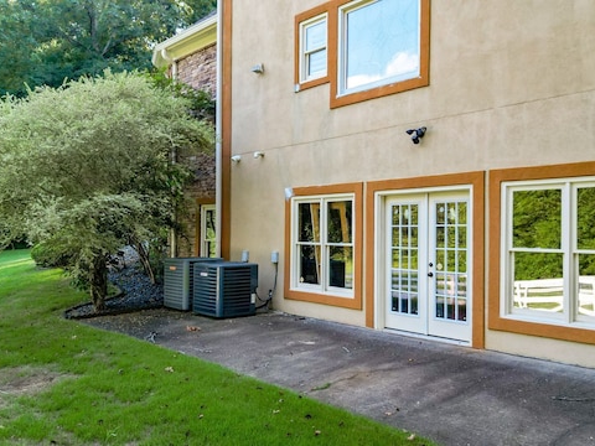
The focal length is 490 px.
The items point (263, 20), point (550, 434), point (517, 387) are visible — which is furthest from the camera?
point (263, 20)

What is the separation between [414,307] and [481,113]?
3.01m

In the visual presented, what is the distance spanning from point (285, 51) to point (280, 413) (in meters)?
7.21

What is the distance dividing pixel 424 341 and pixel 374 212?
2153 millimetres

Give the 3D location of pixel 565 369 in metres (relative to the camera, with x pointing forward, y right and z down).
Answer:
(5.63, 3.07, 1.68)

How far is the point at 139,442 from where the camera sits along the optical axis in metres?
3.87

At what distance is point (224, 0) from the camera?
11.0 meters

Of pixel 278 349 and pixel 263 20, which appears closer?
pixel 278 349

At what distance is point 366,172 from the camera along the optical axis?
8108 mm

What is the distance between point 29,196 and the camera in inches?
331

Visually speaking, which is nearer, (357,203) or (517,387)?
(517,387)

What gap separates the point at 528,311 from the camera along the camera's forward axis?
623 cm

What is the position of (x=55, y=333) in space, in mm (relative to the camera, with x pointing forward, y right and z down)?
(7906, -3967, 1816)

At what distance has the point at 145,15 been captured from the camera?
26666 millimetres

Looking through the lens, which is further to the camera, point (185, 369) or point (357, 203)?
point (357, 203)

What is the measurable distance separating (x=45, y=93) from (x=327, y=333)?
6.69 metres

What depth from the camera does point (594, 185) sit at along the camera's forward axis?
18.8ft

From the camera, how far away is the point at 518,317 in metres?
6.25

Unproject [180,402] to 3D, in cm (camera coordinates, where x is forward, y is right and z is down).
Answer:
(469, -113, 173)

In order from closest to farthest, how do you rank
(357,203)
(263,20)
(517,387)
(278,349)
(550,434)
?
(550,434), (517,387), (278,349), (357,203), (263,20)

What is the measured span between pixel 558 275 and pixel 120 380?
5300mm

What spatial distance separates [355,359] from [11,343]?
5.22m

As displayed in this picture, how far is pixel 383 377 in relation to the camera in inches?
216
